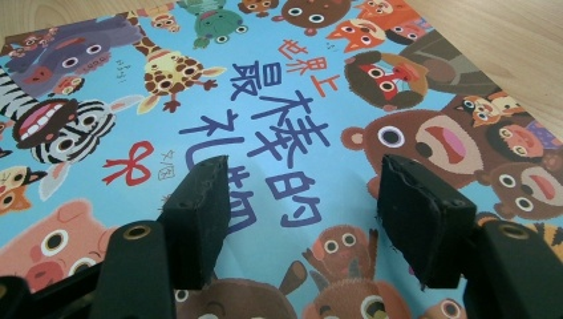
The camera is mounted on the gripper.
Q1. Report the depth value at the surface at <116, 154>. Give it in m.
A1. 0.128 metres.

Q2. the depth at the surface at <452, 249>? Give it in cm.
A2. 6.6 centimetres.

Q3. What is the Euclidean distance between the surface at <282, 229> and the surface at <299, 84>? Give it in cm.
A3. 7.7 centimetres.

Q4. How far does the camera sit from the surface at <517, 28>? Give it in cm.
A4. 19.8 centimetres.

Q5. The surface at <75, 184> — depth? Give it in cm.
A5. 12.1 centimetres.

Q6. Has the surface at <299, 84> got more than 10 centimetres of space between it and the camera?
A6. Yes.

